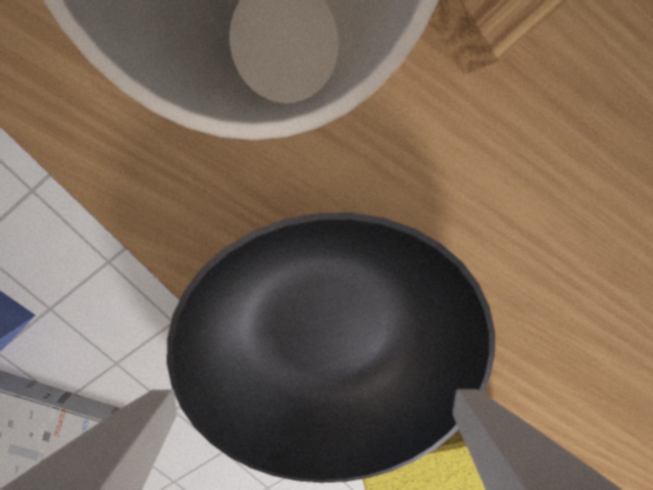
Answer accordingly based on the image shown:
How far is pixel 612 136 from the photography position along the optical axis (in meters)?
0.164

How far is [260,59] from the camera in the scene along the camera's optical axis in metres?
0.142

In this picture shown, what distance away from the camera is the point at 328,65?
14.4 centimetres

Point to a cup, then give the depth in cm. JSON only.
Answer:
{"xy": [246, 53], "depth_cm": 14.1}

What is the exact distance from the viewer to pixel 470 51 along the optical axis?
0.133 meters

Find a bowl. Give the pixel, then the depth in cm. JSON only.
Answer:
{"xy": [329, 346], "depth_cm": 19.5}

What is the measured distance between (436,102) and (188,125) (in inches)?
5.14

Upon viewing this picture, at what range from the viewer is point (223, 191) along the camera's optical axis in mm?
165

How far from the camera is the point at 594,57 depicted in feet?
0.495

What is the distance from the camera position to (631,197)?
17.5 centimetres

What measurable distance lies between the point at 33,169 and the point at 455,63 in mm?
214

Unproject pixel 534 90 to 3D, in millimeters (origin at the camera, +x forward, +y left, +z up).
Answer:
(155, -102, 76)

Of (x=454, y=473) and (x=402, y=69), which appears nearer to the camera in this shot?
(x=402, y=69)

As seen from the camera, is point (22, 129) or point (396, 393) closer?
point (22, 129)

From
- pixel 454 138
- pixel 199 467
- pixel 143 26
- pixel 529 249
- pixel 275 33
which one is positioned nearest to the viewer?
pixel 143 26

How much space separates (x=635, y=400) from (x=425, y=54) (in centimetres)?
27.9

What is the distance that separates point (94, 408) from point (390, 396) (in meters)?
0.189

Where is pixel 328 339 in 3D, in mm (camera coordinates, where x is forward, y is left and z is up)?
(193, -1, -58)

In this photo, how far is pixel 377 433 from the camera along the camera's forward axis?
19.6cm
